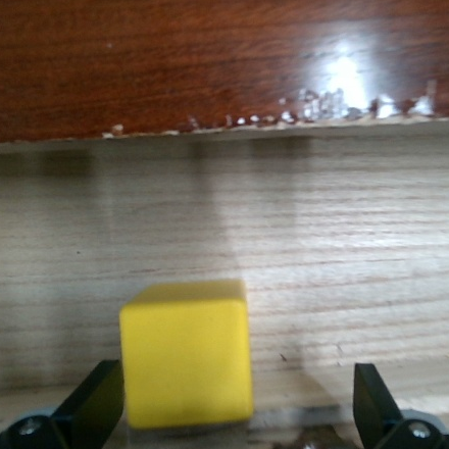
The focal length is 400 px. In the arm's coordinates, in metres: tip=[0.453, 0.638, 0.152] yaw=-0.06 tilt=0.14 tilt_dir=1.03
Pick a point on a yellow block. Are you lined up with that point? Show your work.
Yellow block: pixel (186, 353)
Where the gripper would land: (241, 372)
Error right in the image ~ -0.022 m
Error up in the image ~ 0.012 m
Image right, in the arm's axes = (cos(yaw), sin(yaw)) = (cos(-0.06), sin(-0.06)) = (0.998, -0.060)
Image up, in the arm's axes = (-sin(yaw), cos(yaw)) = (0.060, 0.998)
Move = error right * image right + error up * image up = -0.022 * (0.998, -0.060) + 0.012 * (0.060, 0.998) = (-0.021, 0.013) m
Goal = tip + move = (0.453, 0.638) + (-0.021, 0.013) = (0.432, 0.651) m
Distance to move = sqrt((-0.021)**2 + 0.013**2) = 0.025 m
Lined up (within 0.02 m)? 0.025 >= 0.02, so no
